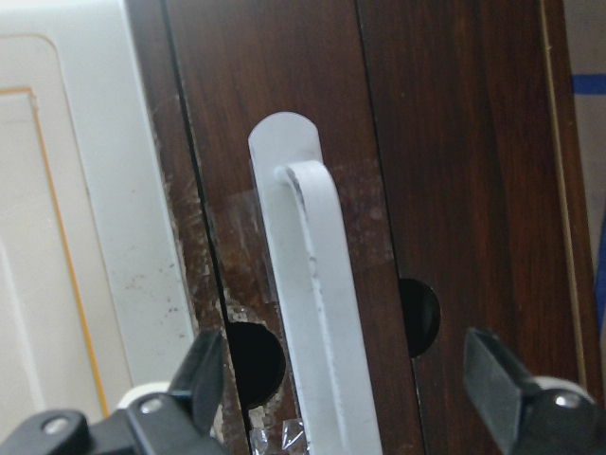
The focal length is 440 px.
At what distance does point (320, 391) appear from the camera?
185mm

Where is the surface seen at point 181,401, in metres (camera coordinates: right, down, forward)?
(-0.031, 0.042, 0.106)

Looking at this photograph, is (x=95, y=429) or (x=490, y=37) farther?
(x=490, y=37)

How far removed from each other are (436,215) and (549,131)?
0.251 ft

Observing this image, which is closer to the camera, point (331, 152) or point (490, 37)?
point (331, 152)

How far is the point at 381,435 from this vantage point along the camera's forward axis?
0.207 m

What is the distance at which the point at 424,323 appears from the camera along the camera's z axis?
21.1 cm

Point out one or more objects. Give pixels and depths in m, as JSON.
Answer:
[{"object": "drawer", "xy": [445, 171], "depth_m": 0.210}]

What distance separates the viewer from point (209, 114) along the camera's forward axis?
0.177 meters

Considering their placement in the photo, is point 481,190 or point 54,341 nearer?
point 54,341

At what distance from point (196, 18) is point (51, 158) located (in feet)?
0.252

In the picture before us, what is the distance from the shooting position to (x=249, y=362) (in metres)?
0.187

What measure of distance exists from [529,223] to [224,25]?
0.562 ft

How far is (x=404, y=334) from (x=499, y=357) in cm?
8.8

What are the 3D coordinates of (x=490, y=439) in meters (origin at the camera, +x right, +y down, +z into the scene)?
(0.092, 0.109, 0.226)

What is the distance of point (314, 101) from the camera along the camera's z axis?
0.620 feet

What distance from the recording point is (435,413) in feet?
0.706

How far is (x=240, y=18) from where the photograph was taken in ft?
0.583
